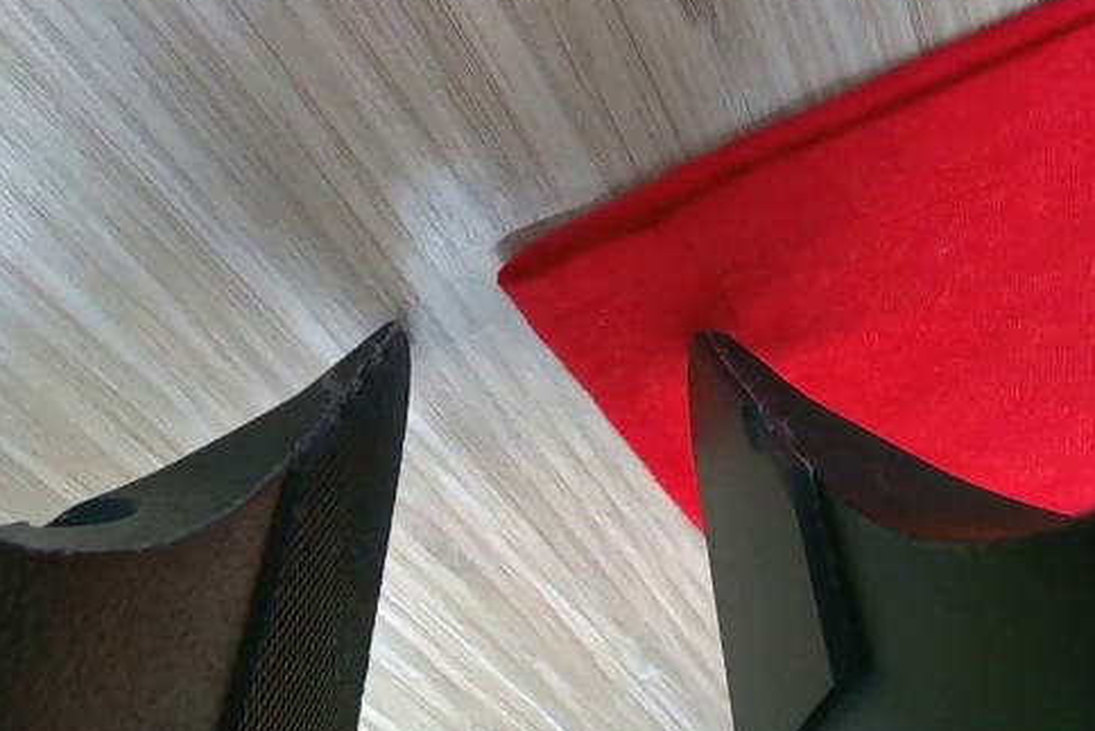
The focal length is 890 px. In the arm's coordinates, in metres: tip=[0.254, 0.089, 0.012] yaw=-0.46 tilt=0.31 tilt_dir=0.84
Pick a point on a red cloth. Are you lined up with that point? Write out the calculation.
Red cloth: pixel (1016, 254)
Going straight down, the gripper lands at: (554, 346)
Gap right in the image ≈ 0.077 m
Gap up in the image ≈ 0.015 m
Image right, in the arm's axes = (cos(yaw), sin(yaw)) = (cos(-0.46), sin(-0.46)) = (0.896, -0.444)
Image up, in the arm's axes = (-sin(yaw), cos(yaw)) = (0.444, 0.896)
Move = gap right · image right + gap up · image up = 0.077 · (0.896, -0.444) + 0.015 · (0.444, 0.896) = (0.076, -0.021) m
Target = tip + move = (0.254, 0.089) + (0.076, -0.021) = (0.330, 0.068) m
Distance to move = √(0.076² + (-0.021)²) = 0.079 m
Lined up (within 0.02 m)? 0.079 ≥ 0.02, so no
